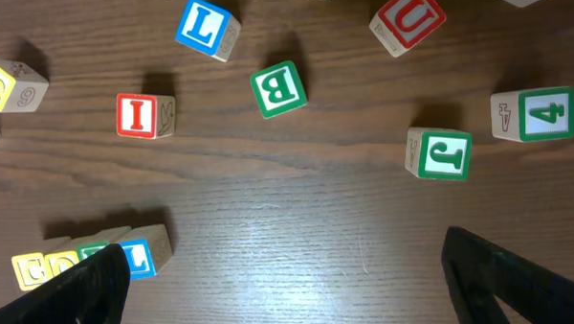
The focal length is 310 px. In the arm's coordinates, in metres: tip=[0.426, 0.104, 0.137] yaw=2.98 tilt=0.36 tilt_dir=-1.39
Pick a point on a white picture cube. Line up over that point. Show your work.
White picture cube: at (534, 113)
Going straight down, the gripper lands at: (300, 178)
Offset right in the image ~ 0.142 m
Offset up in the image ~ 0.048 m
Image right, in the arm's axes = (cos(yaw), sin(yaw)) = (cos(2.98), sin(2.98)) = (-0.987, 0.161)
Image up, in the arm's axes = (-sin(yaw), cos(yaw)) = (-0.161, -0.987)
Move = offset right * image right + offset up * image up = 0.142 * (-0.987, 0.161) + 0.048 * (-0.161, -0.987) = (-0.148, -0.025) m
Goal = tip + move = (0.426, 0.104) + (-0.148, -0.025) = (0.278, 0.079) m
Distance to move = sqrt((-0.148)**2 + (-0.025)**2) = 0.150 m
Lined up before the move (within 0.02 m)? 0.150 >= 0.02, so no
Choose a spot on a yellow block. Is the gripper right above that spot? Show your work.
Yellow block: at (33, 272)
Going straight down, the gripper lands at: (300, 178)
Offset right in the image ~ -0.211 m
Offset up in the image ~ -0.077 m
Image right, in the arm's axes = (cos(yaw), sin(yaw)) = (cos(2.98), sin(2.98)) = (-0.987, 0.161)
Image up, in the arm's axes = (-sin(yaw), cos(yaw)) = (-0.161, -0.987)
Move = offset right * image right + offset up * image up = -0.211 * (-0.987, 0.161) + (-0.077) * (-0.161, -0.987) = (0.221, 0.042) m
Goal = tip + move = (0.426, 0.104) + (0.221, 0.042) = (0.647, 0.146) m
Distance to move = sqrt(0.221**2 + 0.042**2) = 0.225 m
Lined up (within 0.02 m)? 0.225 >= 0.02, so no
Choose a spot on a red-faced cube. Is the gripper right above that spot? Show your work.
Red-faced cube: at (145, 111)
Going straight down, the gripper lands at: (300, 178)
Offset right in the image ~ -0.105 m
Offset up in the image ~ 0.050 m
Image right, in the arm's axes = (cos(yaw), sin(yaw)) = (cos(2.98), sin(2.98)) = (-0.987, 0.161)
Image up, in the arm's axes = (-sin(yaw), cos(yaw)) = (-0.161, -0.987)
Move = offset right * image right + offset up * image up = -0.105 * (-0.987, 0.161) + 0.050 * (-0.161, -0.987) = (0.096, -0.066) m
Goal = tip + move = (0.426, 0.104) + (0.096, -0.066) = (0.522, 0.038) m
Distance to move = sqrt(0.096**2 + (-0.066)**2) = 0.116 m
Lined up (within 0.02 m)? 0.116 >= 0.02, so no
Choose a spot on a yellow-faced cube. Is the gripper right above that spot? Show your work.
Yellow-faced cube: at (9, 85)
Going straight down, the gripper lands at: (300, 178)
Offset right in the image ~ -0.211 m
Offset up in the image ~ 0.069 m
Image right, in the arm's axes = (cos(yaw), sin(yaw)) = (cos(2.98), sin(2.98)) = (-0.987, 0.161)
Image up, in the arm's axes = (-sin(yaw), cos(yaw)) = (-0.161, -0.987)
Move = offset right * image right + offset up * image up = -0.211 * (-0.987, 0.161) + 0.069 * (-0.161, -0.987) = (0.197, -0.102) m
Goal = tip + move = (0.426, 0.104) + (0.197, -0.102) = (0.623, 0.002) m
Distance to move = sqrt(0.197**2 + (-0.102)**2) = 0.222 m
Lined up (within 0.02 m)? 0.222 >= 0.02, so no
